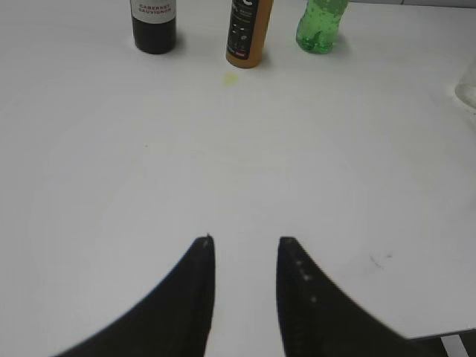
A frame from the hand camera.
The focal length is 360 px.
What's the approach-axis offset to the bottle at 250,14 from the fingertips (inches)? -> 15.4in
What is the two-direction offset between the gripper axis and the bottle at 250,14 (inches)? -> right: 0.3in; up: 3.6in
